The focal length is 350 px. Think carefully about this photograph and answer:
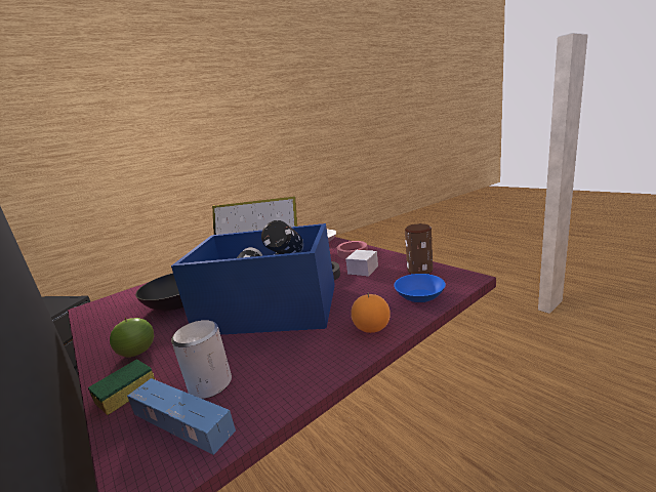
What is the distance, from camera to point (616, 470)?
1.131 metres

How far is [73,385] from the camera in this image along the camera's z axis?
2.979 feet

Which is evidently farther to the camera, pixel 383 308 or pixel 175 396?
pixel 383 308

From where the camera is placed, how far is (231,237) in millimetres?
891

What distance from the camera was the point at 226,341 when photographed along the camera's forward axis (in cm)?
73.6

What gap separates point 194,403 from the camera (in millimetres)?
519

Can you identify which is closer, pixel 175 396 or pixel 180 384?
pixel 175 396

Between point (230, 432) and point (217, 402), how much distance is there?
82 mm

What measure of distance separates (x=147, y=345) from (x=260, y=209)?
2.009 feet

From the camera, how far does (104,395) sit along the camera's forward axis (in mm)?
572

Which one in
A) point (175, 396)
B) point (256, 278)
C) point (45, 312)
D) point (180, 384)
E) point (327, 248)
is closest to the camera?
point (175, 396)

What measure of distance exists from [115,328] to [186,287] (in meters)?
0.158

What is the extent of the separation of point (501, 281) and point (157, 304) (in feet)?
7.303

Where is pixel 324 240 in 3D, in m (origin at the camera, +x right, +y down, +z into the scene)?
(-0.008, -0.013, 0.813)

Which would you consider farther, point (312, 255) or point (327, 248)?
point (327, 248)

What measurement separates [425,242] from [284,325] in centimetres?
40.1

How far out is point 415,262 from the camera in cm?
89.3

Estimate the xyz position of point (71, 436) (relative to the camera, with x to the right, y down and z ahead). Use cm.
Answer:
(-48.3, 35.7, 66.0)

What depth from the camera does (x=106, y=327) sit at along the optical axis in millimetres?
871

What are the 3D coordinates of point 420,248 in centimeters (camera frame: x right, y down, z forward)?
(23.1, 0.6, 87.5)

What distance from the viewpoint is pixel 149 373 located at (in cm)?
62.4

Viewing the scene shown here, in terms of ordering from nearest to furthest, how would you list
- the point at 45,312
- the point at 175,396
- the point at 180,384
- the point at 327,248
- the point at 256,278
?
the point at 175,396
the point at 180,384
the point at 256,278
the point at 327,248
the point at 45,312

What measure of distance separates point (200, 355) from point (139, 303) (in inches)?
20.94
